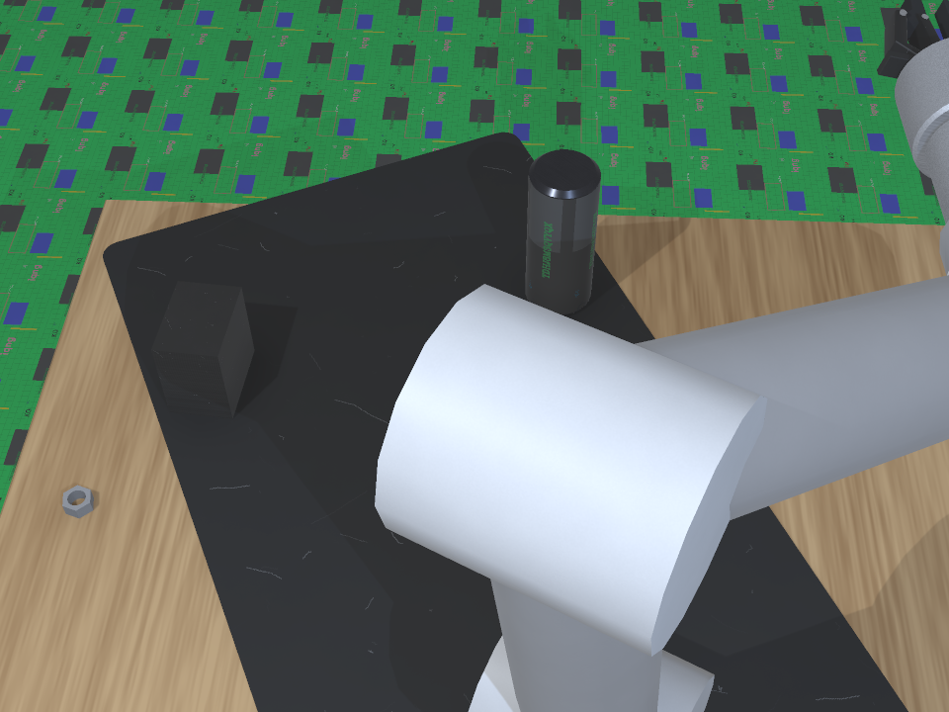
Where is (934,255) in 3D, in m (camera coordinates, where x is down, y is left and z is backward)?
(-0.083, -0.382, -1.105)

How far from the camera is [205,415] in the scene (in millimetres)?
1000

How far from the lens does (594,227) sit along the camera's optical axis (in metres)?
1.004

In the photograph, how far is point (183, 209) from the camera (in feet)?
3.767

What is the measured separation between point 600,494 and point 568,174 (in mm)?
580

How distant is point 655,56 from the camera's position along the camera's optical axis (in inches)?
105.03

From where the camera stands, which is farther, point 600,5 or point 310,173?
point 600,5

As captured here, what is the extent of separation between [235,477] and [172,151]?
164.9cm

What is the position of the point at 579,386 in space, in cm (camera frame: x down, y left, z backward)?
(1.0, -3.4, -43.5)

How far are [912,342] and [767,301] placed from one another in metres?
0.519

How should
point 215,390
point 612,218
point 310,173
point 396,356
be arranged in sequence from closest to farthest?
point 215,390 < point 396,356 < point 612,218 < point 310,173

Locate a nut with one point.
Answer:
[75, 495]

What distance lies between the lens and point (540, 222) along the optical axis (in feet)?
3.242

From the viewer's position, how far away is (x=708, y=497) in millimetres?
424

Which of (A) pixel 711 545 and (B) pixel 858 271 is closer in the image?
(A) pixel 711 545

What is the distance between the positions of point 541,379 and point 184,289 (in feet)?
1.967

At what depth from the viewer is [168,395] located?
986mm

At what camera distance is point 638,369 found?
0.442 meters
